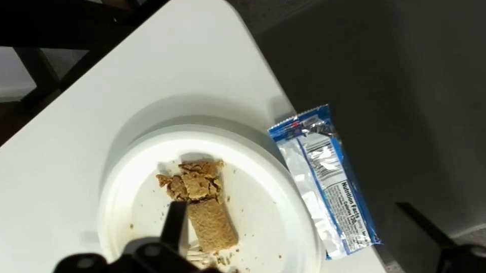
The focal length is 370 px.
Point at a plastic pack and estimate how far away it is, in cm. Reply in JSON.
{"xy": [306, 138], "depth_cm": 25.7}
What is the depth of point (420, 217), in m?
0.140
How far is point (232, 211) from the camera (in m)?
0.347
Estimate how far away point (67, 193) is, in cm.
40.5
